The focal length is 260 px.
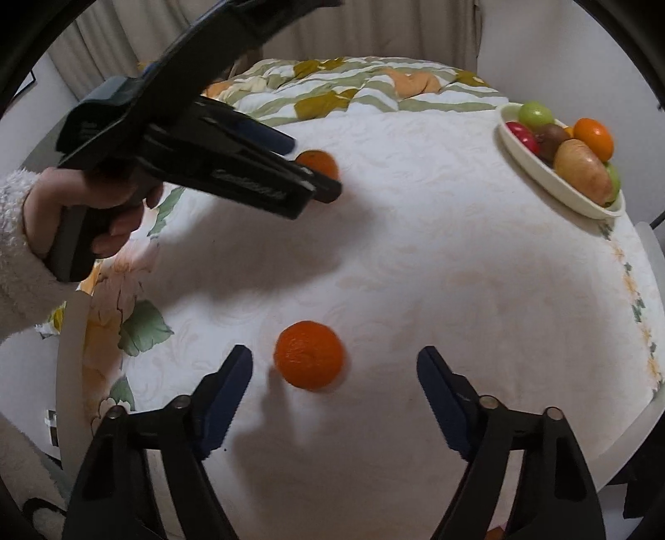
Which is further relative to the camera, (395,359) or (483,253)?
(483,253)

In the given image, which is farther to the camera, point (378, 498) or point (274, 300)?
point (274, 300)

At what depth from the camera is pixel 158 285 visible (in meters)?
0.178

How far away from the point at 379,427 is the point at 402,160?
0.213 m

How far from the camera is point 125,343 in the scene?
15.8 centimetres

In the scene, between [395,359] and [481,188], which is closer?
[395,359]

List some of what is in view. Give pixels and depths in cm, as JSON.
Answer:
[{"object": "table", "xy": [415, 258], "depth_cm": 16.3}]

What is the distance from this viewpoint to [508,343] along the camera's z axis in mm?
131

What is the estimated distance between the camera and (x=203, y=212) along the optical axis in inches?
8.12

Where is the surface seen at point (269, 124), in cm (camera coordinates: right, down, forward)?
(-16.5, -41.5, 55.5)

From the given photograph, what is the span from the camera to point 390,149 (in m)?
0.216

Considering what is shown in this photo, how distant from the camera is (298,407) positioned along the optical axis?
0.131m

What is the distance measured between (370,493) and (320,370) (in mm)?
80

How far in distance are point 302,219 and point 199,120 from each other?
115 millimetres

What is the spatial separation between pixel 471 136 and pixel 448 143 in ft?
0.147

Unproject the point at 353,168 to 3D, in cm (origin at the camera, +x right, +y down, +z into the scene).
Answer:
(1.7, -10.1, 20.7)

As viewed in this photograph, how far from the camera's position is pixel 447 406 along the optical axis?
77mm

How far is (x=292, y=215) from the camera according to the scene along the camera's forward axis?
4.68 inches
